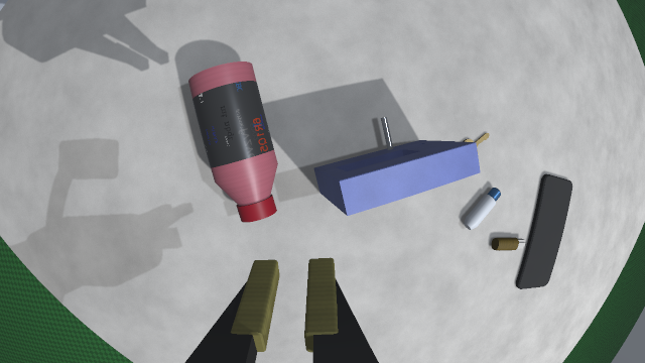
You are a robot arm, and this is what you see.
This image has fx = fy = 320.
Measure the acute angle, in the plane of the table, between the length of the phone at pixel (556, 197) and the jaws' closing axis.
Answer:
~77°
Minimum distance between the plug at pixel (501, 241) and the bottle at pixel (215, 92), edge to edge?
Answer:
~25.3 cm
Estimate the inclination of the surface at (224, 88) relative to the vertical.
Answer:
~86°
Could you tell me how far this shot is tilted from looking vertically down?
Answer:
~14°
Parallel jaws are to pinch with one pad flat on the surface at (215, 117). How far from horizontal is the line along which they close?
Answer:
~68°
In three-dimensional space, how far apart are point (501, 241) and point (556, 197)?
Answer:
~11.9 cm
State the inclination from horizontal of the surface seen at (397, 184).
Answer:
~0°
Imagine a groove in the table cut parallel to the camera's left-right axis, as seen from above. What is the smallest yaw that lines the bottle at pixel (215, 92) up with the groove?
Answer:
~76°
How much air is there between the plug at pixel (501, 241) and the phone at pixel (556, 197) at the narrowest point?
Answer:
~1.8 cm
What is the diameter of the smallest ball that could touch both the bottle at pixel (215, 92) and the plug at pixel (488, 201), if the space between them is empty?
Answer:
~19.8 cm
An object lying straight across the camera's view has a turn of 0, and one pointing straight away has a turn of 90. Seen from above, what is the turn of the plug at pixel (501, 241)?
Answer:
~7°
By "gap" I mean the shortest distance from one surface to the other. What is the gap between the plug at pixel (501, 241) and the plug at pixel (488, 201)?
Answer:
~3.9 cm
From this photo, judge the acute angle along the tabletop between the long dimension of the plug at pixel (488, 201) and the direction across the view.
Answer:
~43°
